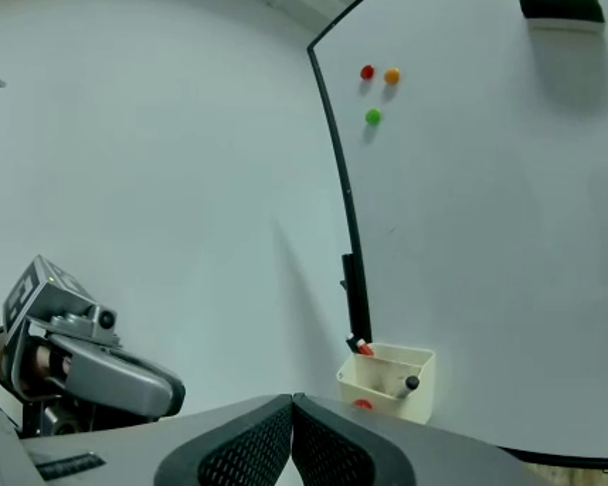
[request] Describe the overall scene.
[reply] A wrist-mounted camera looks past a closed black-tipped gripper toward a white board with a dark edge against a pale wall. Three small colored round pieces and a cream holder with markers are on the board. Part of a grey mechanical device shows at the left.
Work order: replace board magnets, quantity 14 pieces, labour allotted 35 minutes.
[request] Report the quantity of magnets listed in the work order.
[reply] The work order lists 14 pieces.
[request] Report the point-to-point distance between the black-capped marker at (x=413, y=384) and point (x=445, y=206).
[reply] Roughly 0.228 m.
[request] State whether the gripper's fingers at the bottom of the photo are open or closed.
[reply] Closed, tips together
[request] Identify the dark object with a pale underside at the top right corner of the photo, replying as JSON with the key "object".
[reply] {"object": "whiteboard eraser"}
